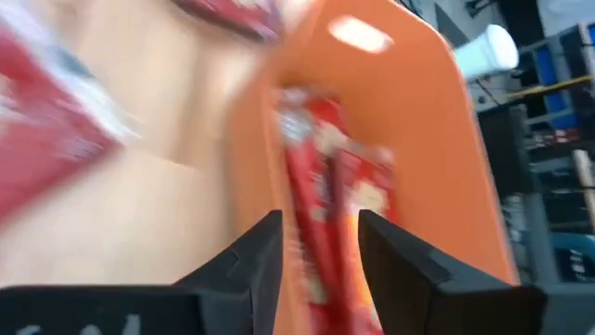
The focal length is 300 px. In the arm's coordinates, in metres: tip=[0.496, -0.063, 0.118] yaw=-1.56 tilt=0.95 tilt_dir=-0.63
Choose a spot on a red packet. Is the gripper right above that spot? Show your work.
Red packet: pixel (364, 178)
Going straight down, the gripper lands at: (194, 245)
Gap right in the image ≈ 0.109 m
Gap up in the image ≈ 0.055 m
Image right, in the arm's axes = (cos(yaw), sin(yaw)) = (cos(-1.56), sin(-1.56)) = (0.011, -1.000)
Image up, in the arm's axes = (-sin(yaw), cos(yaw)) = (1.000, 0.011)
Move = gap right × image right + gap up × image up = 0.109 × (0.011, -1.000) + 0.055 × (1.000, 0.011) = (0.056, -0.108) m
New position = tip + move = (0.496, -0.063) + (0.056, -0.108) = (0.552, -0.171) m
Distance to move = √(0.056² + (-0.108)²) = 0.122 m
Lined up (within 0.02 m)? 0.122 ≥ 0.02, so no
